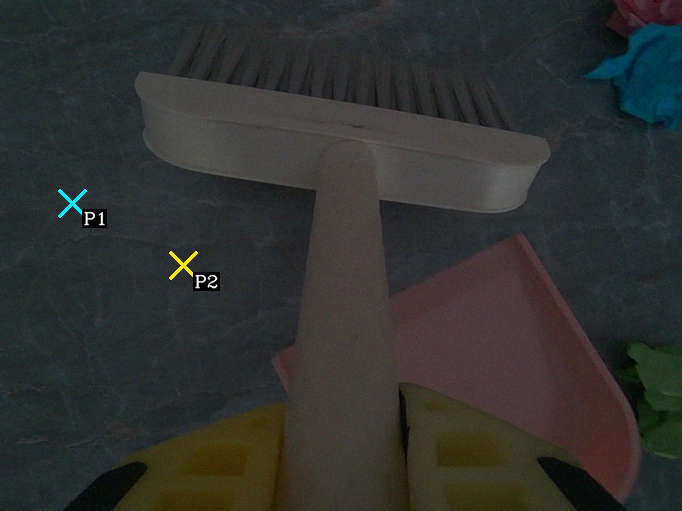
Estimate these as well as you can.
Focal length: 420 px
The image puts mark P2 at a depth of two hundred eleven millimetres.
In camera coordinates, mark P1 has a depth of two hundred five millimetres.
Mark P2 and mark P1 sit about sixty-one millimetres from each other.
